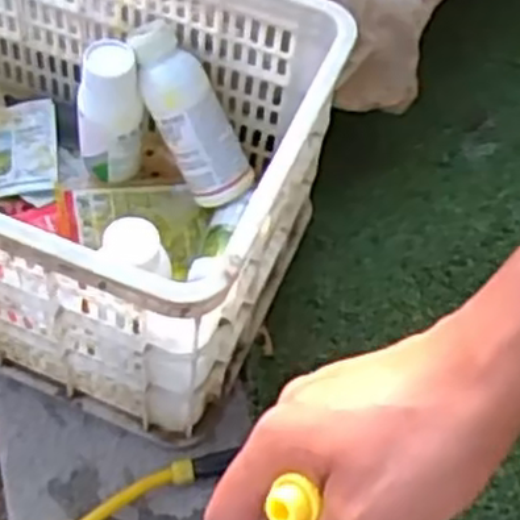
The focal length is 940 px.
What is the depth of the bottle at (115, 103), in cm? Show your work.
Edges: (107, 38), (114, 185)
Real span ≈ 15.5 cm
Span in pixels = sqrt((114 - 107)^2 + (185 - 38)^2) = 147 px
Depth = focal length * real span / span in pixels = 940 * 15.5 / 147 = 99.1 cm
